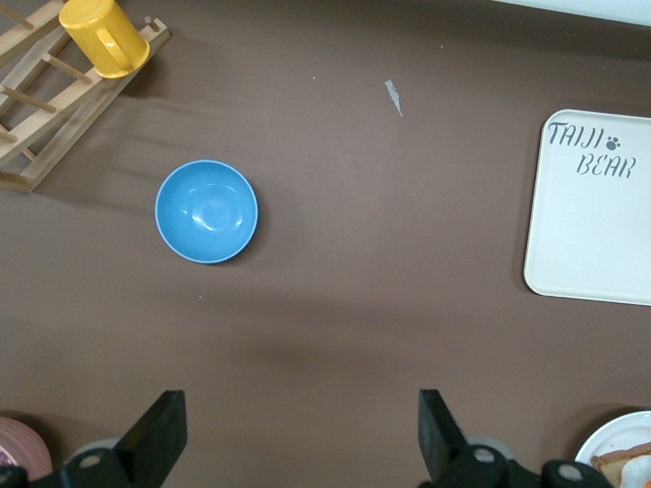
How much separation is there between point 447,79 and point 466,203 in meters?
0.178

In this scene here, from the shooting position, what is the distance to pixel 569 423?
1.918 ft

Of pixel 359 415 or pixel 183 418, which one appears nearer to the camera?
pixel 183 418

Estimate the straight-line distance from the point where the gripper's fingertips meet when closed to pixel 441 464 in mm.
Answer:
65

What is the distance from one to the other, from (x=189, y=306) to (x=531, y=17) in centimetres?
63.9

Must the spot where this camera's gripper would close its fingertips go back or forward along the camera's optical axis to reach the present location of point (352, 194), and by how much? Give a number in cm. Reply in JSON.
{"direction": "forward", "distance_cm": 40.0}

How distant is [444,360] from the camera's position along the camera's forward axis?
0.579 m

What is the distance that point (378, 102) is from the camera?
1.827 ft

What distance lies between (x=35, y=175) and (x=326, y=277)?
433 mm

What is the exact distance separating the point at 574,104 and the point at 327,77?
0.354m

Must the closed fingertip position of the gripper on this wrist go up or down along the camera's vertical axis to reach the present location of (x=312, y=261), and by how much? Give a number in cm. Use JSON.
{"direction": "up", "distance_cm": 4.3}

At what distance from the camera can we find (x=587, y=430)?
1.920ft

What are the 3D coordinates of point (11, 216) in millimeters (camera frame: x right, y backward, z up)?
(-460, -566, 47)

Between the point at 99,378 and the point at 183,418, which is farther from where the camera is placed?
the point at 99,378

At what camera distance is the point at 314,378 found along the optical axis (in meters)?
0.580

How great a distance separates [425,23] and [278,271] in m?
0.409

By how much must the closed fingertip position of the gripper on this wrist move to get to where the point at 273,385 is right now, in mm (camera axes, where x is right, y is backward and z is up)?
(-72, -417, -141)

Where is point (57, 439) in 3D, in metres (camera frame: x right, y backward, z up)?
(-0.407, -0.587, -0.287)

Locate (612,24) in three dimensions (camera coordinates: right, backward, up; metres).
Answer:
(0.400, -0.551, 0.315)

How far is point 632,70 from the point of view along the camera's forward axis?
1.820 feet

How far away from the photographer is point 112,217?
56.6 centimetres

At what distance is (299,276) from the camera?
1.875ft

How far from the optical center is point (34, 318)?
575mm

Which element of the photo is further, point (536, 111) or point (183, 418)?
point (536, 111)

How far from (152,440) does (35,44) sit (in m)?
0.616
